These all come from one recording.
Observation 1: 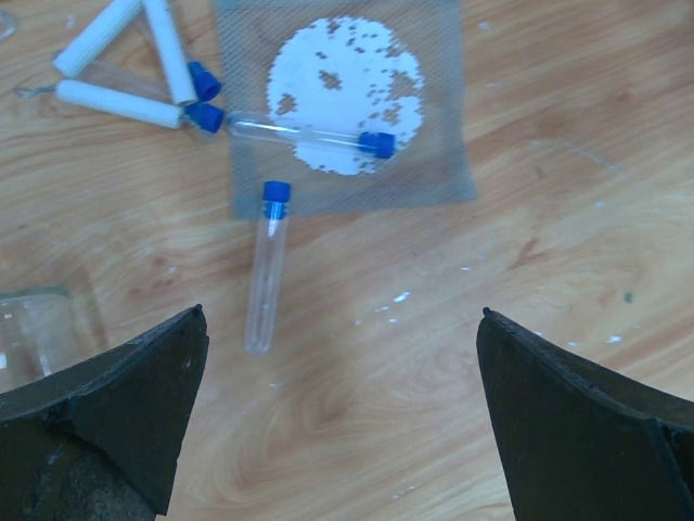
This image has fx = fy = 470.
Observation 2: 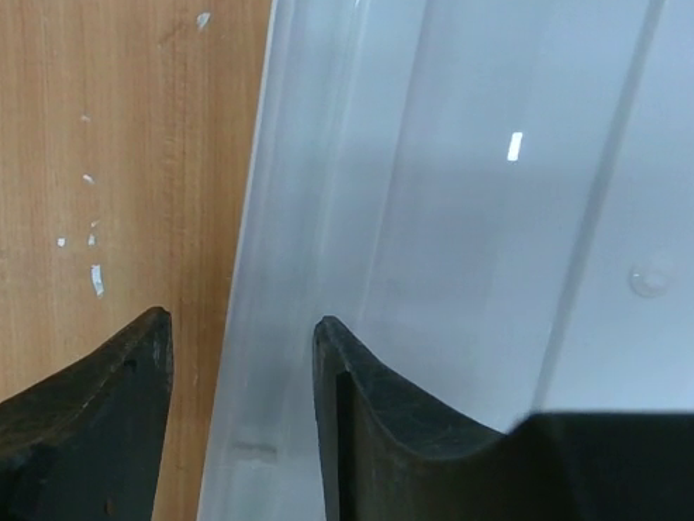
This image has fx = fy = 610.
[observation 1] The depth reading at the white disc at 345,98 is twenty-five centimetres.
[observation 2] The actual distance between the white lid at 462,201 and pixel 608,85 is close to five centimetres.
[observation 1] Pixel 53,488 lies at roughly seven centimetres from the camera.
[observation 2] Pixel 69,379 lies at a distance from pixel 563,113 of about thirteen centimetres.
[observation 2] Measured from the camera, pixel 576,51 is fifteen centimetres away.
